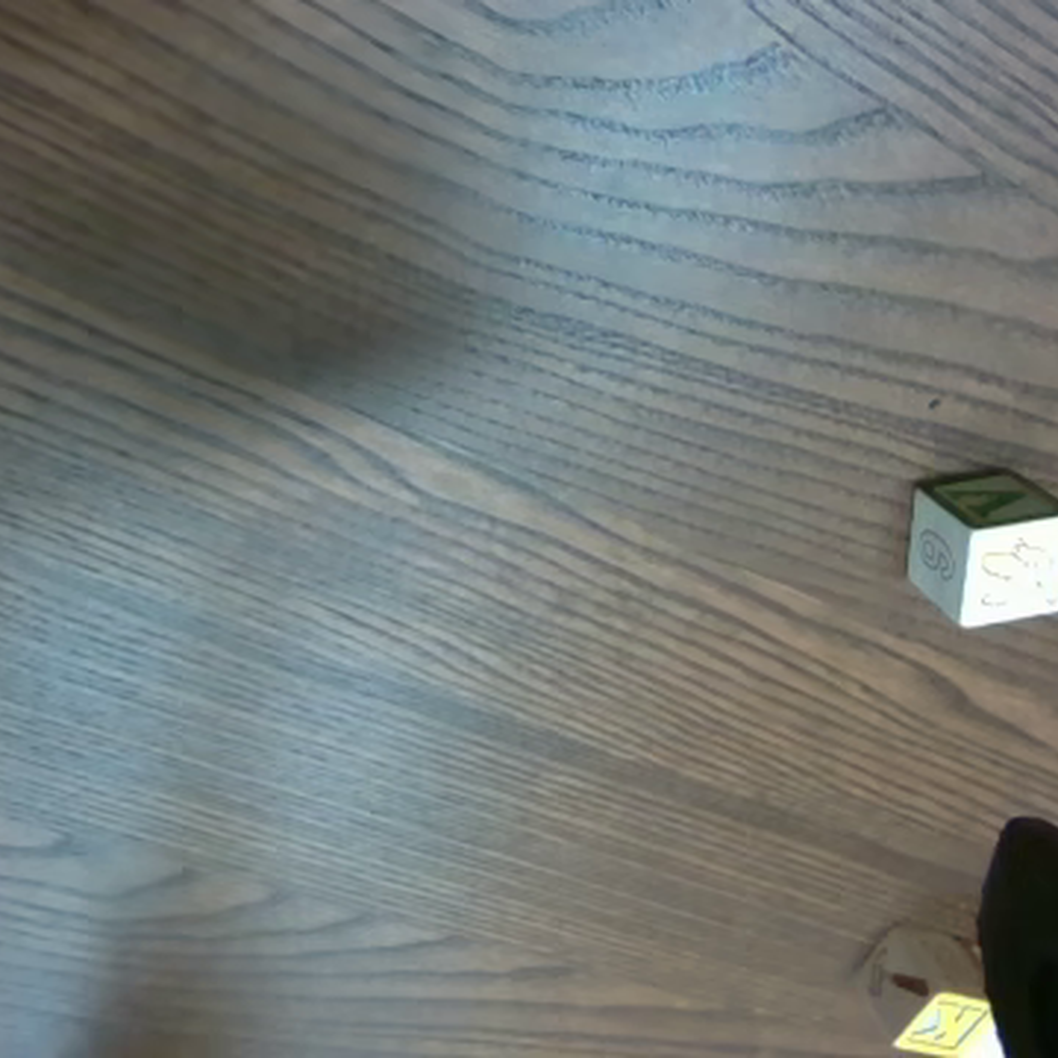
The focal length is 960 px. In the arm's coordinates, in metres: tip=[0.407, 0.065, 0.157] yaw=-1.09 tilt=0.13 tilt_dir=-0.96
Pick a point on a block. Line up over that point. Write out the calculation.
Block: pixel (988, 530)
Where the gripper would land: (387, 392)
Error right in the image ~ 0.153 m
Error up in the image ~ -0.031 m
Image right, in the arm's axes = (cos(yaw), sin(yaw)) = (cos(-1.09), sin(-1.09)) = (0.462, -0.887)
Image up, in the arm's axes = (-sin(yaw), cos(yaw)) = (0.887, 0.462)
Move = error right * image right + error up * image up = 0.153 * (0.462, -0.887) + (-0.031) * (0.887, 0.462) = (0.043, -0.150) m
New position = tip + move = (0.407, 0.065) + (0.043, -0.150) = (0.450, -0.085) m
Length of the move = sqrt(0.043**2 + (-0.150)**2) = 0.156 m
Lined up to begin with (within 0.02 m)? 0.156 >= 0.02, so no
